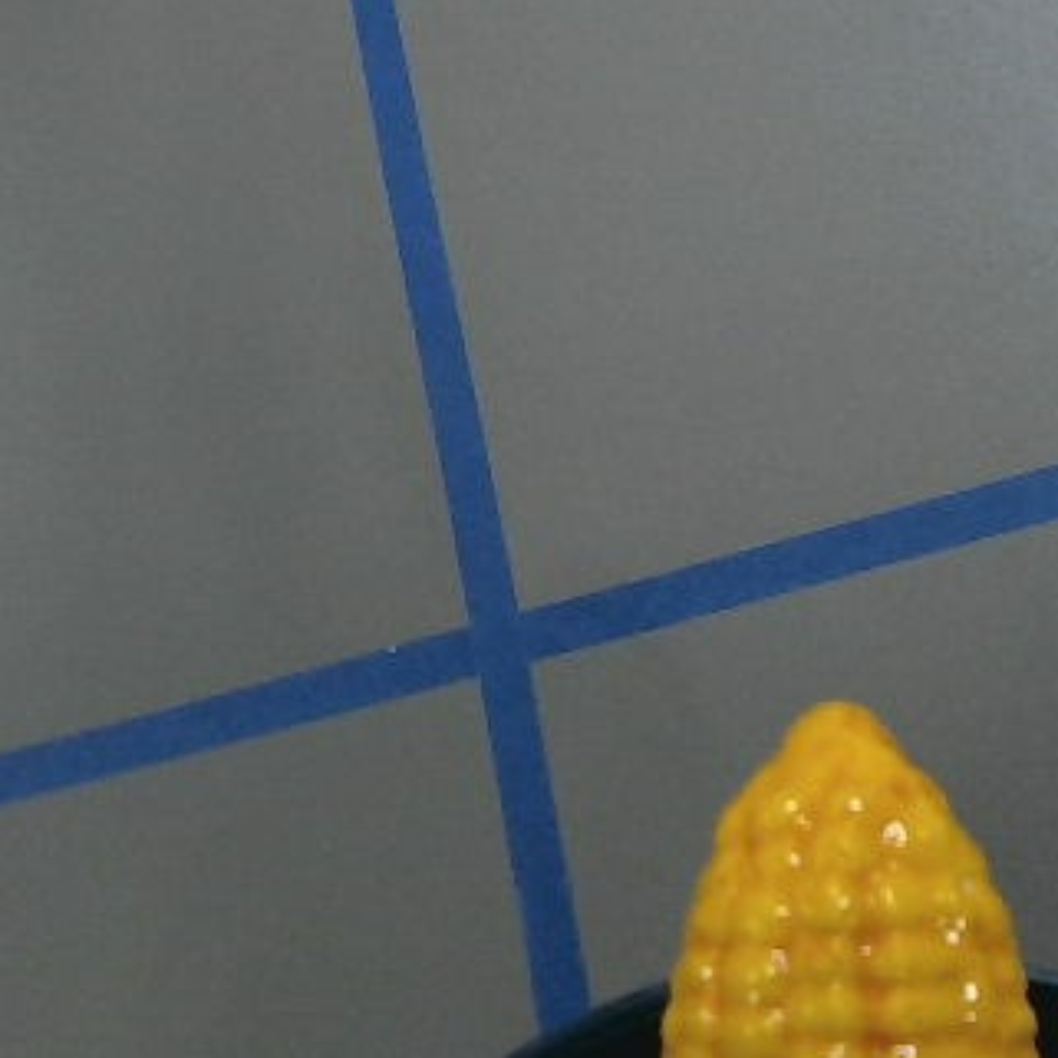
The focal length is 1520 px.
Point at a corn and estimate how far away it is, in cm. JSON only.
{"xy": [848, 1026], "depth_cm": 15.7}
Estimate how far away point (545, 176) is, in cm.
32.9
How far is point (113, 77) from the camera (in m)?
0.358
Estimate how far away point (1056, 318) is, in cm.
29.8
